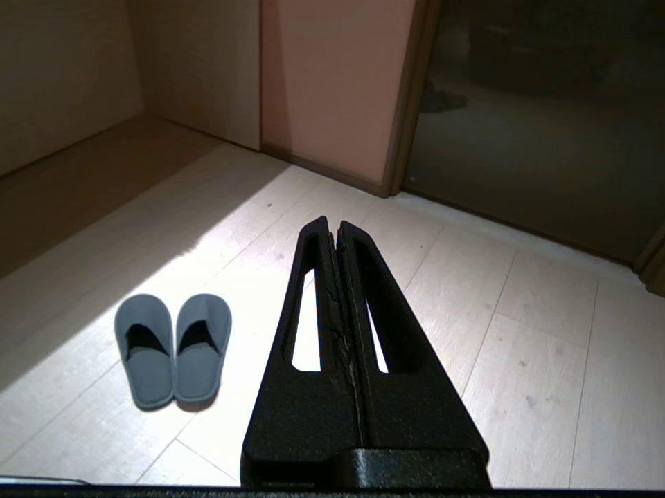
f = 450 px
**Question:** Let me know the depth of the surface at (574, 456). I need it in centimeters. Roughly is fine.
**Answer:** 80 cm

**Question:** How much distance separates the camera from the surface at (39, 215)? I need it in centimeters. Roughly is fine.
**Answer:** 114 cm

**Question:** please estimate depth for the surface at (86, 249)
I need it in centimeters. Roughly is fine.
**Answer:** 106 cm

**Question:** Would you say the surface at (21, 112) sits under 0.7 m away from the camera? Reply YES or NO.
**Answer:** NO

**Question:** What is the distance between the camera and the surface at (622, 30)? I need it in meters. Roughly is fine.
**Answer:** 0.93 m

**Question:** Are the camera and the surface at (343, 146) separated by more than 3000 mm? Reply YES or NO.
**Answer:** NO

